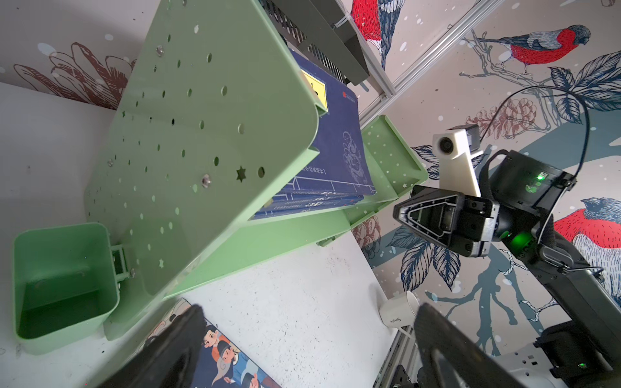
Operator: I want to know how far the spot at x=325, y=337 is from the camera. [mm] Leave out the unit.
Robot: 504
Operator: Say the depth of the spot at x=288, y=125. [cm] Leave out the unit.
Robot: 11.1
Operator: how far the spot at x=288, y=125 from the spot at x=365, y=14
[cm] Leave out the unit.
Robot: 61.0
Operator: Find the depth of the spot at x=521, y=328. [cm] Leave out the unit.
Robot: 63.9
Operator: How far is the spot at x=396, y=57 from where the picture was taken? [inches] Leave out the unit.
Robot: 28.9
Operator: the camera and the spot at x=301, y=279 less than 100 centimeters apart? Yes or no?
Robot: yes
